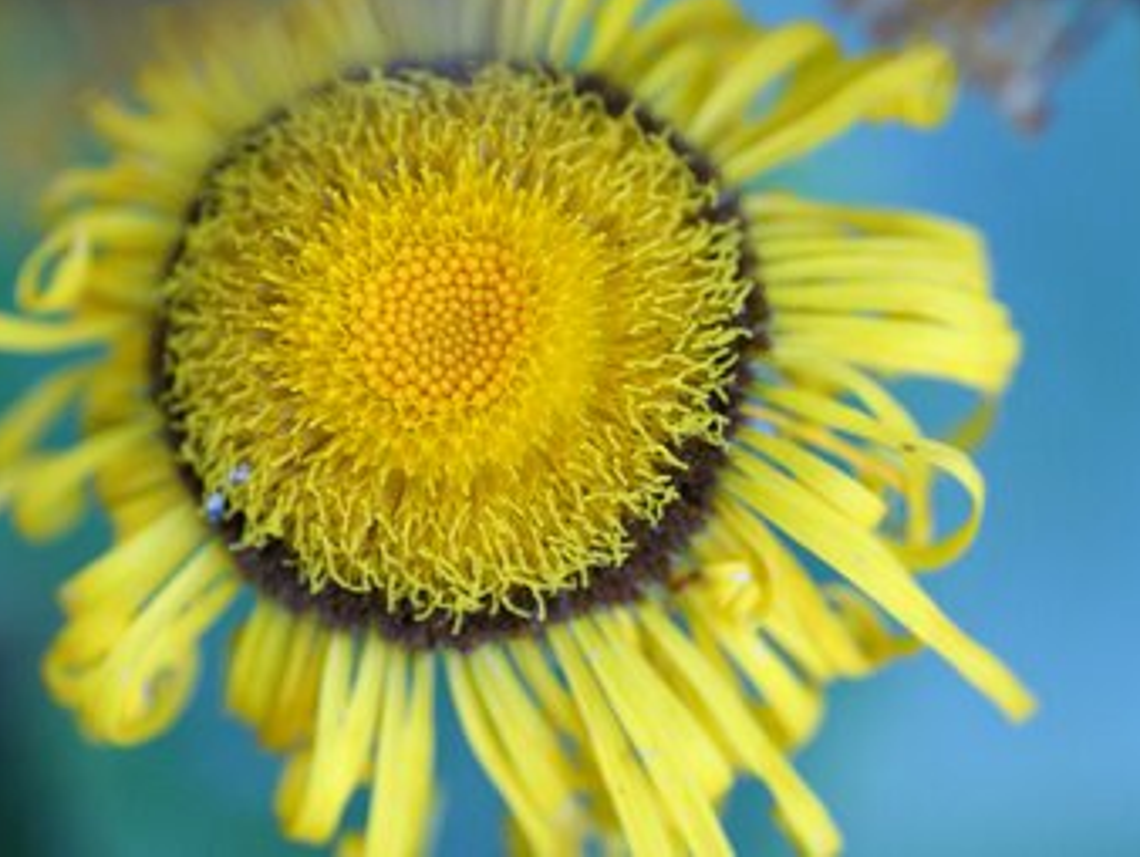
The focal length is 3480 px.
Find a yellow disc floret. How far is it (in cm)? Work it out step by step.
Position in the image: (453, 335)
Endpoints: (177, 423), (736, 247)
Size in pixels = sqrt((736 - 177)**2 + (423 - 247)**2) = 586 px
Real size ~ 3.1 cm
Distance from the camera = focal length * real size / size in pixels = 3480 * 3.1 / 586 = 18.4 cm
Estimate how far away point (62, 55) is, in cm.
19.7
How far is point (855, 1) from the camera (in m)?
0.22
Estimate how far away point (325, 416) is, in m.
0.18
